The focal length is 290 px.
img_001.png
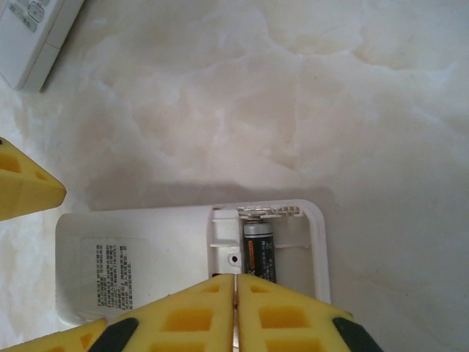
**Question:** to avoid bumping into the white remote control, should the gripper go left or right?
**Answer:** right

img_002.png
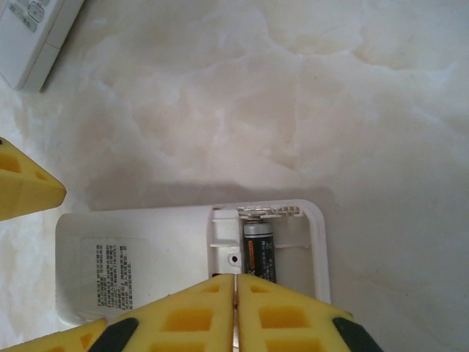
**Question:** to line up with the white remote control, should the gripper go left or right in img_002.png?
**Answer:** left

